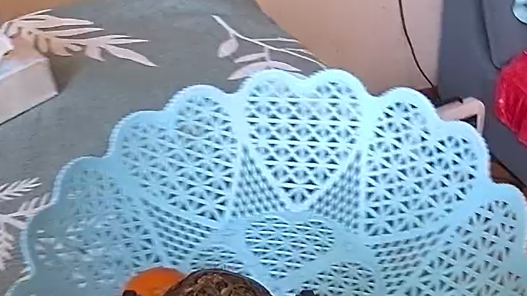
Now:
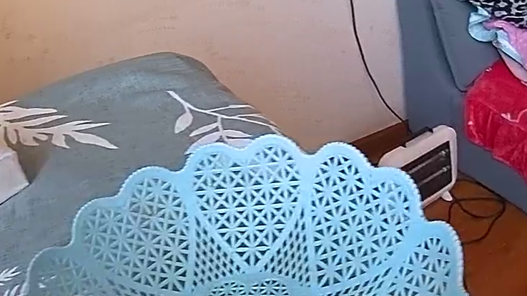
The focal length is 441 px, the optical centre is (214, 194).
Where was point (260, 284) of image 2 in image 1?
[304, 224]
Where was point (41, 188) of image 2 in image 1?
[71, 98]
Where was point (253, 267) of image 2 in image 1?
[298, 205]
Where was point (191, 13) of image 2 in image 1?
out of view
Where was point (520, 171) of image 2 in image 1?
out of view
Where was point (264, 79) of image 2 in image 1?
[300, 21]
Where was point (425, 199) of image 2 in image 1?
hidden
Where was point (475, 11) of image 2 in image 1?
out of view
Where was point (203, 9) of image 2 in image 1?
out of view
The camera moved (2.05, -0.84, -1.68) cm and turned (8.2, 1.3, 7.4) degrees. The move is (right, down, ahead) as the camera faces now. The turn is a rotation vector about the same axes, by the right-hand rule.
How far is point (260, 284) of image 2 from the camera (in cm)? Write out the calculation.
In image 1: (304, 224)
Lens distortion: small
Without the rotation = (304, 224) rotated by (-8.2, -1.3, -7.4) degrees = (302, 277)
Parallax in x = 302 − 260 = 42 px
Pixels from centre = 302 − 214 = 88 px
Depth = (focal length × move right − pixels from centre × move ahead) ÷ parallax = (441 × 2.05 − 88 × (-1.68)) ÷ 42 = (904.05 − (-147.84)) ÷ 42 = 1051.89 ÷ 42 = 25.0 cm
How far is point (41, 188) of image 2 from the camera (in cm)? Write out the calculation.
In image 1: (71, 98)
Lens distortion: too large to triangulate
Estimated depth ≈ 39.9 cm
